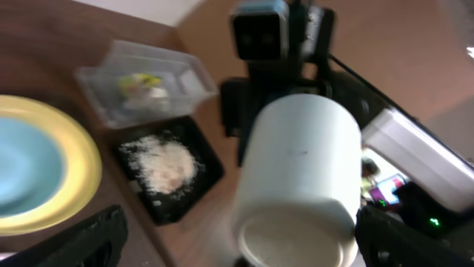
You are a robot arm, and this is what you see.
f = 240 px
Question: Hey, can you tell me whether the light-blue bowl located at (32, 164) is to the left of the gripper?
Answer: yes

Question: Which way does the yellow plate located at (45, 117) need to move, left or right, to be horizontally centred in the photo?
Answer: right

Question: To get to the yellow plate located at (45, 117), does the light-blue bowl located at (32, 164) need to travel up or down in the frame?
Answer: up

